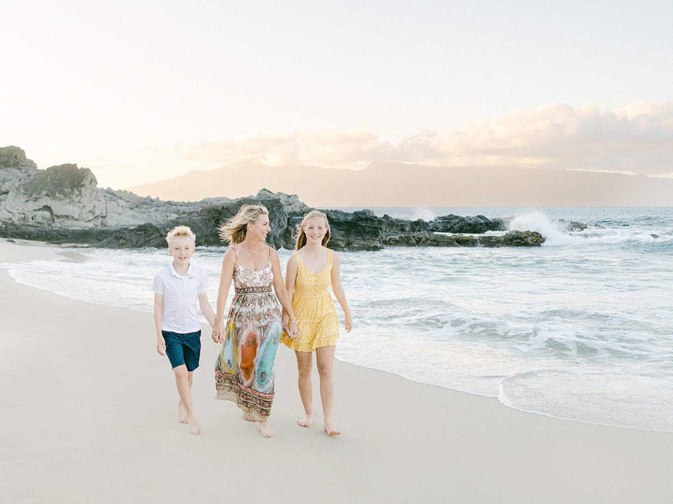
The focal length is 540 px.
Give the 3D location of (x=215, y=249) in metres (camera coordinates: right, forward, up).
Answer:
(-7.12, 31.52, 0.15)

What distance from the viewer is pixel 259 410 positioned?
12.6 feet

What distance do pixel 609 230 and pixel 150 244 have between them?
39.0m

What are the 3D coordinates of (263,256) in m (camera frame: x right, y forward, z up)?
(-0.53, 3.89, -0.03)

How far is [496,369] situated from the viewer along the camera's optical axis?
255 inches

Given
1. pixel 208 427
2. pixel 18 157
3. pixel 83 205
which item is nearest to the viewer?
pixel 208 427

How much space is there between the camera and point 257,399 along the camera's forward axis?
151 inches

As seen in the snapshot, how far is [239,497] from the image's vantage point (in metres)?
2.94

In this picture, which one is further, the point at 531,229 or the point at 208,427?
the point at 531,229

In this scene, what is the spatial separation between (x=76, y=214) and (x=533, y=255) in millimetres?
29900

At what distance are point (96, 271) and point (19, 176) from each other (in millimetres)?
46094

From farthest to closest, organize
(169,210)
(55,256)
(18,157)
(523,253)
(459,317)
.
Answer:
1. (18,157)
2. (169,210)
3. (523,253)
4. (55,256)
5. (459,317)

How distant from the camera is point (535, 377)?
6.15 m

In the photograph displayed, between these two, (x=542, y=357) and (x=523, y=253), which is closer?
(x=542, y=357)

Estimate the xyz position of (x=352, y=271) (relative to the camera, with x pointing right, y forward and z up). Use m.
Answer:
(0.60, 20.31, -0.73)

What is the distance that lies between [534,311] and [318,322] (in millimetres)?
8097

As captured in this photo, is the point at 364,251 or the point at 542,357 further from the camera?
the point at 364,251

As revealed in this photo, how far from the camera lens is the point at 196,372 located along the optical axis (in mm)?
5375

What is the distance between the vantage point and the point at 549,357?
726 cm

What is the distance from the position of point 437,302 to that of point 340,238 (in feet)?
70.7

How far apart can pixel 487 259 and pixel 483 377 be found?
19910mm

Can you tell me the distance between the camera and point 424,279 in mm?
17062

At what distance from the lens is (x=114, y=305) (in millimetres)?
9539
